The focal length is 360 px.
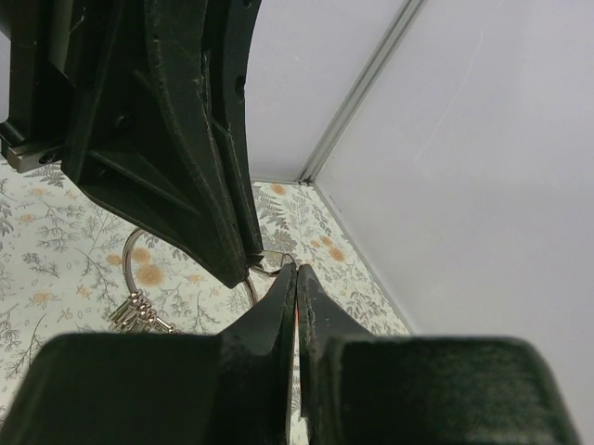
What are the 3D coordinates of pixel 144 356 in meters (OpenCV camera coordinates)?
(-0.014, 0.012, 0.033)

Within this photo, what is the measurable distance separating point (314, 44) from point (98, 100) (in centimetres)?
70.4

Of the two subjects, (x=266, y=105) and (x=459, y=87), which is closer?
(x=459, y=87)

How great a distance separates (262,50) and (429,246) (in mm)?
508

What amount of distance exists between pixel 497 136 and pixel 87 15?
677 millimetres

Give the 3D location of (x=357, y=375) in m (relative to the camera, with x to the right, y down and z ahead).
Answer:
(0.005, 0.013, 0.032)

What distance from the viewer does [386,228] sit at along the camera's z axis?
0.82 metres

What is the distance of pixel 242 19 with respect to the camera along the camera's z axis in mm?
126

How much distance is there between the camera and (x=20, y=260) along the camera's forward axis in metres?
0.47

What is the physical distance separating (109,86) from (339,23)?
71.9 cm

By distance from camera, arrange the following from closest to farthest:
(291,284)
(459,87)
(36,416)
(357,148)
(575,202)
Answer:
(36,416)
(291,284)
(575,202)
(459,87)
(357,148)

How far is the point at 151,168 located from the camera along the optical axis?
14.3 centimetres

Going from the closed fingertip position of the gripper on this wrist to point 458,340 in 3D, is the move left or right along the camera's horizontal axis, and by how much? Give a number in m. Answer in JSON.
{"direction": "right", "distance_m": 0.016}

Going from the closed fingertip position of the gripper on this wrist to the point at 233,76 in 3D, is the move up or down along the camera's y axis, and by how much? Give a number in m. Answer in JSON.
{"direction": "up", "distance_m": 0.075}

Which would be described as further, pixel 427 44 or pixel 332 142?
pixel 332 142

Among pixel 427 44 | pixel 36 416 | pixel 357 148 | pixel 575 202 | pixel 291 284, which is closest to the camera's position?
pixel 36 416

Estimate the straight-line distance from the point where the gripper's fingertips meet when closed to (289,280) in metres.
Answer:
0.03

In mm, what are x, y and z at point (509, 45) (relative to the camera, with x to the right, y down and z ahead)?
(356, -309, 612)

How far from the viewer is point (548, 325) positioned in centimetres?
57.5

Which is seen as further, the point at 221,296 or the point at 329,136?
the point at 329,136

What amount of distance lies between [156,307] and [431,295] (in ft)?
1.71

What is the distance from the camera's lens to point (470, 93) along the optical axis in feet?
2.19

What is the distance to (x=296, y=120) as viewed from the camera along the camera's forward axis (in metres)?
0.87

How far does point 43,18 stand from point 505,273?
27.18 inches

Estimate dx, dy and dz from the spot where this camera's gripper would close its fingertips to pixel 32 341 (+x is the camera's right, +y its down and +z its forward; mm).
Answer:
(-305, 113, 261)

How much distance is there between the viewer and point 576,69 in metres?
0.54

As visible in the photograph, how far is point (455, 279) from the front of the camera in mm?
696
